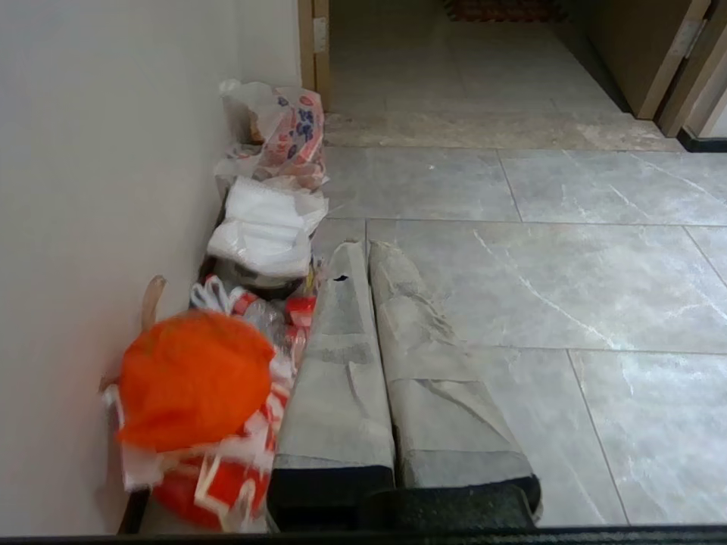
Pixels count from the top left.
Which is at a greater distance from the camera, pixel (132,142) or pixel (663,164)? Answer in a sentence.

My answer is pixel (663,164).

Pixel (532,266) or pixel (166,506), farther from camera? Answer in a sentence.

The farther one is pixel (532,266).

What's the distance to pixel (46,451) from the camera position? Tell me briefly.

About 0.508 metres from the camera.

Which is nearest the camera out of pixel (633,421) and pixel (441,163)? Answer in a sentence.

Pixel (633,421) is nearer.

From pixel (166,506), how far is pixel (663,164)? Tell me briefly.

roughly 1.592 metres

